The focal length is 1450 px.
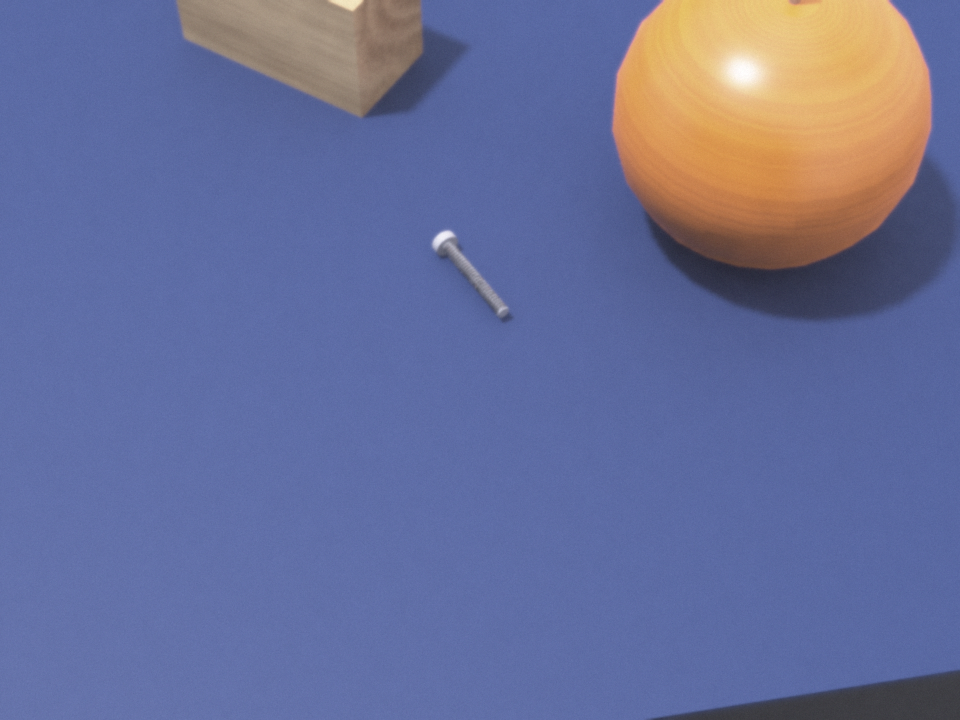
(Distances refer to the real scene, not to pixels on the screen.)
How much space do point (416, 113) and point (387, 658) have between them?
146mm

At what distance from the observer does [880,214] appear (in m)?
0.304

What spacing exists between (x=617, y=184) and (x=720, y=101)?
0.062 meters

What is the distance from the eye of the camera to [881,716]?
115.1 cm

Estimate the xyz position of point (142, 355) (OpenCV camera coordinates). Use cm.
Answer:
(-7.4, -0.1, 31.6)

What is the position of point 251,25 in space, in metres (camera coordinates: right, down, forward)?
(-0.056, -0.082, 0.357)

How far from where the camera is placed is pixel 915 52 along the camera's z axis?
29.9cm

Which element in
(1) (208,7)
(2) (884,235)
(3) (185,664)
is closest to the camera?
(3) (185,664)

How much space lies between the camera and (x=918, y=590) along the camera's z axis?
0.930 ft

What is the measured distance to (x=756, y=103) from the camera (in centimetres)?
28.5

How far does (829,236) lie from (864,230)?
0.010m

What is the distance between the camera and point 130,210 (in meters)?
0.341

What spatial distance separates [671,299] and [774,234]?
35mm

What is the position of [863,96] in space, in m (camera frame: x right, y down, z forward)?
(0.075, -0.052, 0.286)

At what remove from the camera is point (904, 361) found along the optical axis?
0.316m

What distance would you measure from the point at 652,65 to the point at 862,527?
0.103m

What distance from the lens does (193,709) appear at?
269 millimetres

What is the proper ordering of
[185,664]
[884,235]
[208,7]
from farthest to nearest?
[208,7] > [884,235] > [185,664]

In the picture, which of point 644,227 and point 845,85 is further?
point 644,227

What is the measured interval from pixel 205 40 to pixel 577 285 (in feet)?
0.397

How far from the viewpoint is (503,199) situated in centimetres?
34.4

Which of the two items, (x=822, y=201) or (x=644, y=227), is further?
(x=644, y=227)
